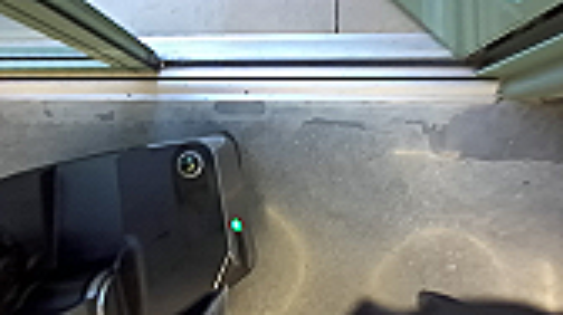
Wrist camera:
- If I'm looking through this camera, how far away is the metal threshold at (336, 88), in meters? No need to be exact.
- Approximately 0.90 m.
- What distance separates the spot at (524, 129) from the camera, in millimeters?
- Looks like 856 mm.
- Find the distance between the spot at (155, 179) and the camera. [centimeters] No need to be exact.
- That's 65 cm.
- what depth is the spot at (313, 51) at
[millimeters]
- Around 896 mm.
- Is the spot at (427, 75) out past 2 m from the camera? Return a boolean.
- false
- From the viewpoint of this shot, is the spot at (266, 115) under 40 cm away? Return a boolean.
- false
